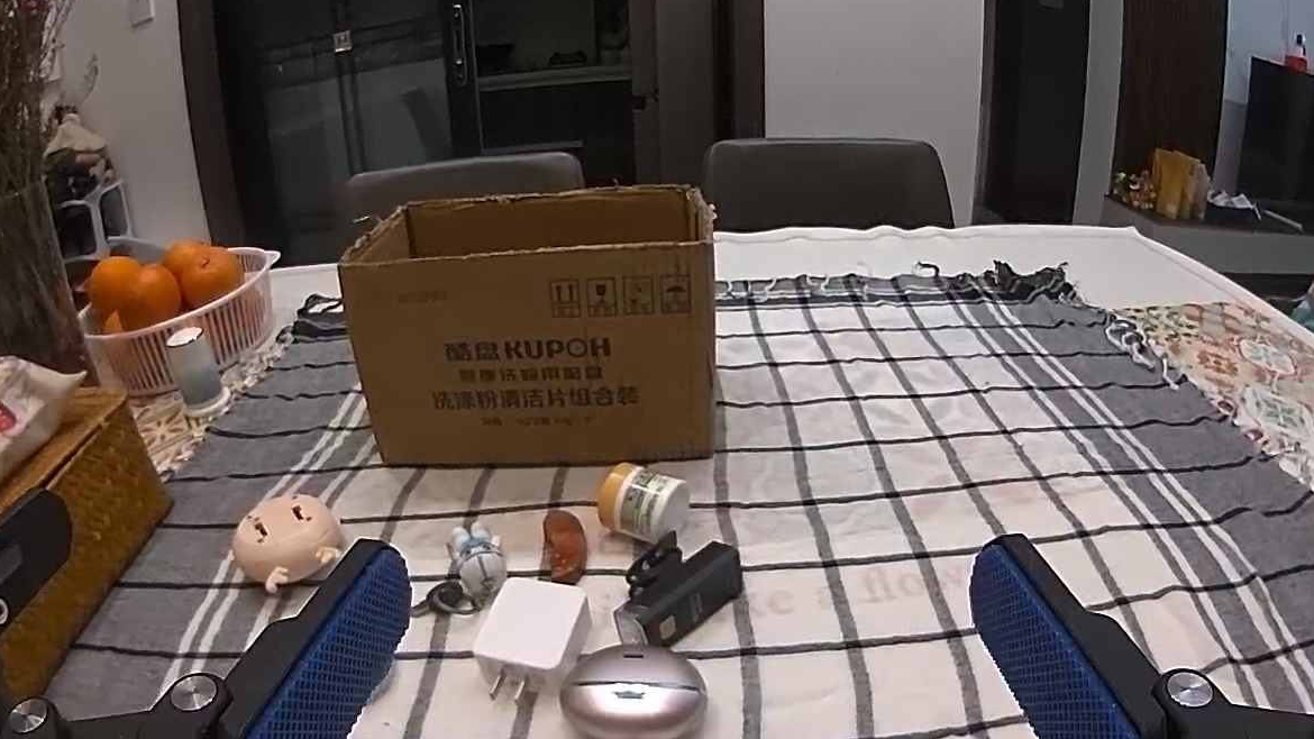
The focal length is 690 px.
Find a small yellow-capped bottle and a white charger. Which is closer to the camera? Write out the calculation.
Small yellow-capped bottle: pixel (640, 498), depth ≈ 36.8 cm
White charger: pixel (531, 635), depth ≈ 29.7 cm
Compare the depths: 29.7 < 36.8
Answer: white charger
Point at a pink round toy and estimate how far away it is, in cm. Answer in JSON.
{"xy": [288, 537], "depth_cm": 32.9}
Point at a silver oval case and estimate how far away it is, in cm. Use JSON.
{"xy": [631, 695], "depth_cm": 25.9}
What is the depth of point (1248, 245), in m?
2.248
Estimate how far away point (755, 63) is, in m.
1.582
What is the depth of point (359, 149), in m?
1.697
